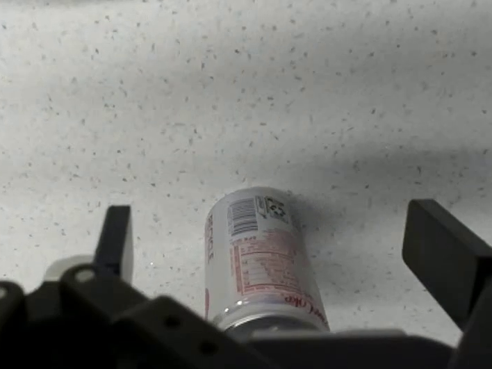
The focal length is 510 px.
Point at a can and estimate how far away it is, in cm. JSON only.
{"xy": [260, 260], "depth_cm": 24.0}
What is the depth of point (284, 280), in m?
0.229
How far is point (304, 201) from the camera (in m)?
0.306
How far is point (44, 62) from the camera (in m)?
0.273
